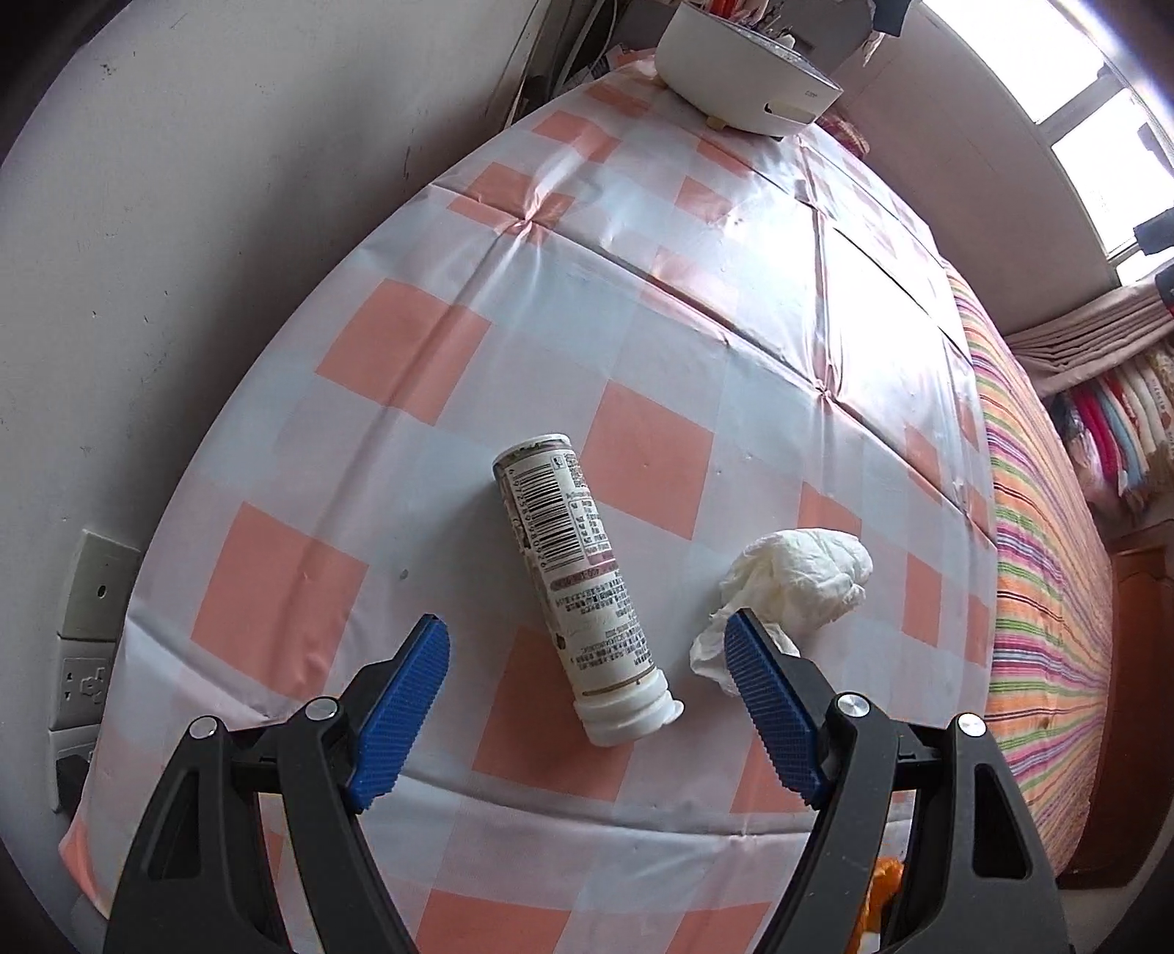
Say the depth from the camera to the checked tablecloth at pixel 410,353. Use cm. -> 16.3 cm
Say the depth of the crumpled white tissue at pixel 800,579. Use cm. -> 15.2 cm
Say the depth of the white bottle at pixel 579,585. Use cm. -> 13.3 cm
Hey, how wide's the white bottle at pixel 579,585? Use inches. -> 1.0 in
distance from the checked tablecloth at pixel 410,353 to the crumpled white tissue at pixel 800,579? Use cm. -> 17.3 cm
